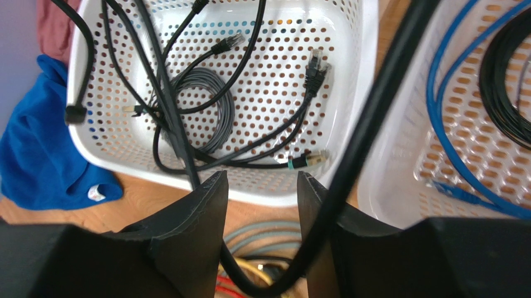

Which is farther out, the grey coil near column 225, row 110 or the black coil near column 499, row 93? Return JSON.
{"value": "grey coil"}

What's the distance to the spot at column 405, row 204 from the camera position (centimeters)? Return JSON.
{"value_cm": 21.8}

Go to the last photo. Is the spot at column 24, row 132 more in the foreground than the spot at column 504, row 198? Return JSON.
{"value": false}

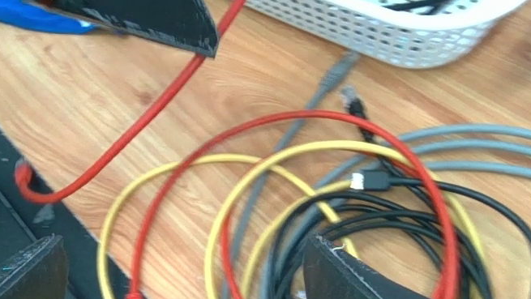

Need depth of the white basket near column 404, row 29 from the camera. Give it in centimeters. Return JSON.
{"value_cm": 40.2}

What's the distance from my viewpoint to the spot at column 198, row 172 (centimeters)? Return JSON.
{"value_cm": 42.3}

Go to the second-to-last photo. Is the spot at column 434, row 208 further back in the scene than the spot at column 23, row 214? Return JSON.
{"value": false}

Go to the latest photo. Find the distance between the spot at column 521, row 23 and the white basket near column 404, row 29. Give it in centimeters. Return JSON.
{"value_cm": 14.1}

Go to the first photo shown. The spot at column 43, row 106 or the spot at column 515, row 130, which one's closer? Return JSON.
{"value": "spot at column 515, row 130"}

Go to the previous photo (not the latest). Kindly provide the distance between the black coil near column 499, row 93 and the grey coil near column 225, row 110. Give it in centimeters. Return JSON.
{"value_cm": 27.2}

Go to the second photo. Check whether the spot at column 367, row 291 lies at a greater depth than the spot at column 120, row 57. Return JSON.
{"value": false}

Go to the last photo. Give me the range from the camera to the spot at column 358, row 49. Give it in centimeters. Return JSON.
{"value_cm": 46.1}

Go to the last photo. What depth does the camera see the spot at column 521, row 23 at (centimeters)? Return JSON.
{"value_cm": 48.3}

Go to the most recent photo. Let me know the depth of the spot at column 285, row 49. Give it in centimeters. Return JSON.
{"value_cm": 48.8}

